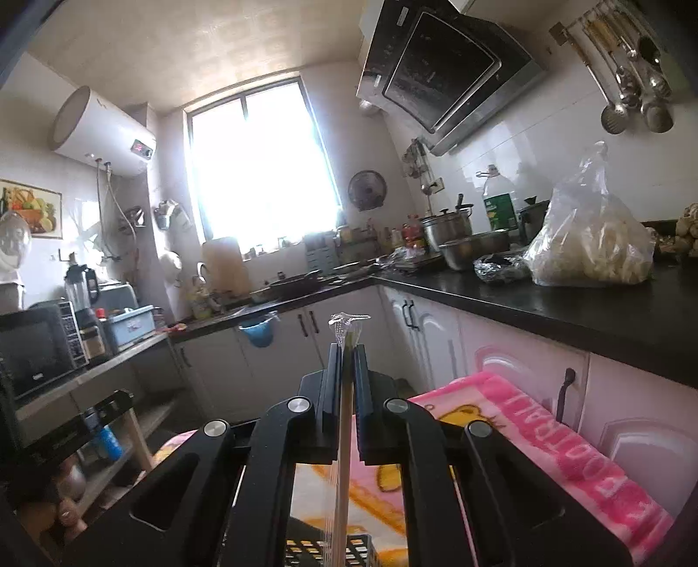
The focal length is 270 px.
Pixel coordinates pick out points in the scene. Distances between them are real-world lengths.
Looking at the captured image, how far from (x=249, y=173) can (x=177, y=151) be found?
0.734 m

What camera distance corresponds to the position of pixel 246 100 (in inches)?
75.35

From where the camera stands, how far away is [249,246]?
1.968m

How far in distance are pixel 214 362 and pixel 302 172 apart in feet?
5.018

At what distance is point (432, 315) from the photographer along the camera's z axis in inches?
31.90

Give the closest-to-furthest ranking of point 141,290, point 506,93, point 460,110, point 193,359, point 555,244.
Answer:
point 555,244 → point 506,93 → point 460,110 → point 193,359 → point 141,290

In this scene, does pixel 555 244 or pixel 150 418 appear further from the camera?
pixel 150 418

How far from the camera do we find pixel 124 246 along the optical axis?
1359 millimetres

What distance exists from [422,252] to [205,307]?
1.528 metres

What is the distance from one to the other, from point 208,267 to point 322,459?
6.613 feet

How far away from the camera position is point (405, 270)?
3.593ft

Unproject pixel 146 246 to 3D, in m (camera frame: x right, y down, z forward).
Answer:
(-1.416, -0.289, 1.493)

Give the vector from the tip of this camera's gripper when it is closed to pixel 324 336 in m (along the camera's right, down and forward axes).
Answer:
(-0.123, 0.230, 1.300)

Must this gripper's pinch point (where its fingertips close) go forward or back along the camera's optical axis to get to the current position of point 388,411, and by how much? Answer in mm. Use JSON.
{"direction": "back", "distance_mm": 53}

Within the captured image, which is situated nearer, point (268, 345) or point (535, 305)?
point (535, 305)

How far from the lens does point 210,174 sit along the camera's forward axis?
6.294ft

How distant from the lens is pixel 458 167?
1243mm

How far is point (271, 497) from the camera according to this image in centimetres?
4.4

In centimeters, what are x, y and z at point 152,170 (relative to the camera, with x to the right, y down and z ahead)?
(-152.3, -91.2, 154.0)

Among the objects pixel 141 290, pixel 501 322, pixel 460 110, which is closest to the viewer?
pixel 501 322

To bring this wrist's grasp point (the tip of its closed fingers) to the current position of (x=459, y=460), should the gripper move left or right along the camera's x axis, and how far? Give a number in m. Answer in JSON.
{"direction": "right", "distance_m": 0.032}

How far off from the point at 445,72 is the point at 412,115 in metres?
0.422

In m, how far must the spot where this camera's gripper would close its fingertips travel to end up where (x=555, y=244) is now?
0.402

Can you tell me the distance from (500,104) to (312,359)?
4.945 ft

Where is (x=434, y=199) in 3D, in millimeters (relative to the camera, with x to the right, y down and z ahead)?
(573, -575, 1629)

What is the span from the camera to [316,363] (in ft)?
4.714

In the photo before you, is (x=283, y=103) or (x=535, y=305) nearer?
(x=535, y=305)
